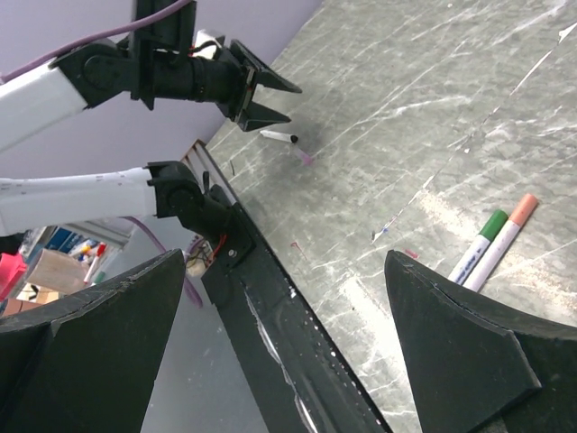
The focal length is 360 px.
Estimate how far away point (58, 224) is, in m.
0.46
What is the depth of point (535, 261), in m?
0.30
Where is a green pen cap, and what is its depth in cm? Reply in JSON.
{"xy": [499, 216], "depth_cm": 33.2}
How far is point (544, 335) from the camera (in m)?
0.06
